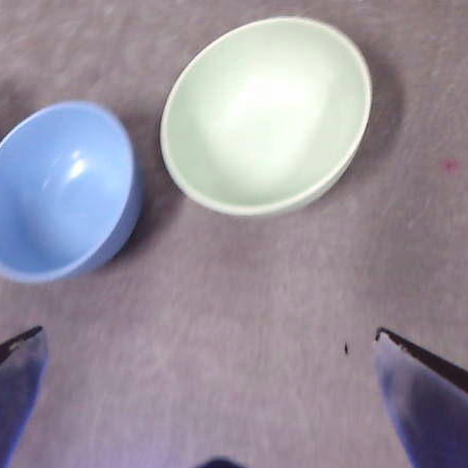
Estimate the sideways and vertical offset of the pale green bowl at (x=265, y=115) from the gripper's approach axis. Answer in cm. Right: 4 cm, then up: 4 cm.
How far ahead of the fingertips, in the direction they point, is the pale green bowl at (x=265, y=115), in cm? 26 cm.
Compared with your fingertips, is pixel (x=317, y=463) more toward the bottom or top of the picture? Bottom.
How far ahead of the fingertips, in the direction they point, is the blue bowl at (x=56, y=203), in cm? 27 cm.
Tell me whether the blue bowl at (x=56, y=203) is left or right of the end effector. Left.
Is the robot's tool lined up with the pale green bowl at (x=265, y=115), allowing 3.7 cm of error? No.
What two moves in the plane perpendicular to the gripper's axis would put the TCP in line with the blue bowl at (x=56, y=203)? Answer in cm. Left: 13 cm, then down: 4 cm.
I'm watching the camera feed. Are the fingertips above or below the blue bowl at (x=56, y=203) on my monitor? Below.
